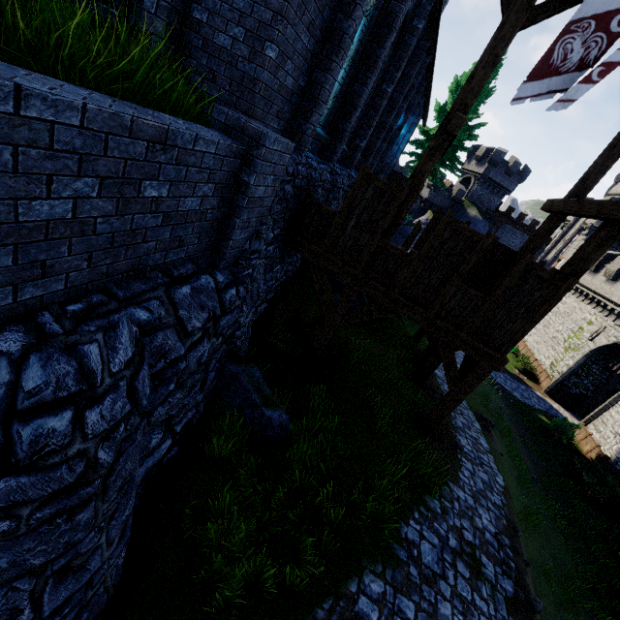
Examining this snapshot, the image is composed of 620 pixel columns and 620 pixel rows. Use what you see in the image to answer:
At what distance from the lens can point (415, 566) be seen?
5496mm

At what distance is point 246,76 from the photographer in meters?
5.40

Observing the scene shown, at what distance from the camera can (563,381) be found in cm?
2509

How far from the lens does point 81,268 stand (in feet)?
10.1

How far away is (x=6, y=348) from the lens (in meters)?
2.53

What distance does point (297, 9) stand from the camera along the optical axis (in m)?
5.12

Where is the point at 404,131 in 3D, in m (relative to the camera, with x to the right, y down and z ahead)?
(6.37, -12.05, 20.91)

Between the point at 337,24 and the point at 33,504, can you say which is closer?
the point at 33,504

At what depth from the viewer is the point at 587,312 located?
2658 cm

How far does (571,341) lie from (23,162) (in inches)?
1358

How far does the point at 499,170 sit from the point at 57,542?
51.6 metres

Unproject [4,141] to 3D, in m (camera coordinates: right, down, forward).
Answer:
(-1.97, -1.08, 2.00)

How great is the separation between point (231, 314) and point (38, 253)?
3180mm

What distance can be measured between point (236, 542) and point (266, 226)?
17.5ft

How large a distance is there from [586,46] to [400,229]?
18867 millimetres

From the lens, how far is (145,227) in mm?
3535

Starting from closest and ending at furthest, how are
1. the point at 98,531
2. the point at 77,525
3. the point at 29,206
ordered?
the point at 29,206 → the point at 77,525 → the point at 98,531

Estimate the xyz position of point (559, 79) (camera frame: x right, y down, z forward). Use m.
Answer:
(6.04, -5.58, 7.51)

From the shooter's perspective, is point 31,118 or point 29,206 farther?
point 29,206

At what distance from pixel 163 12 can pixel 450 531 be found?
36.0 ft

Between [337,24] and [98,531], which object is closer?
[98,531]

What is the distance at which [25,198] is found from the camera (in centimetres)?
229

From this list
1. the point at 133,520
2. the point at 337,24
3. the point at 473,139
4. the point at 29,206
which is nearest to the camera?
the point at 29,206
